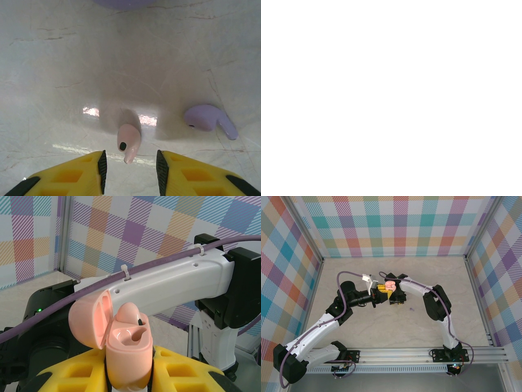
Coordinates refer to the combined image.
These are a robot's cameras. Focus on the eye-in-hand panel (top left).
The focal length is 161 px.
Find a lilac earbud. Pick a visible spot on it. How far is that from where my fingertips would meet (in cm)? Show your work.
Where the fingertips would meet: pixel (131, 159), depth ~ 9.3 cm
Lilac earbud: pixel (210, 120), depth ~ 8.1 cm
Ahead = object depth - fingertip depth = 8.1 - 9.3 = -1.2 cm
Right of the fingertips ~ 4.0 cm
Down from the fingertips ~ -2.4 cm
Distance = sqrt(ahead**2 + right**2 + down**2) = sqrt((-1.2)**2 + 4.0**2 + (-2.4)**2) = 4.8 cm
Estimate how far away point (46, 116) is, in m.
0.106
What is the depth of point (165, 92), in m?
0.088
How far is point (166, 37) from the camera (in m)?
0.075
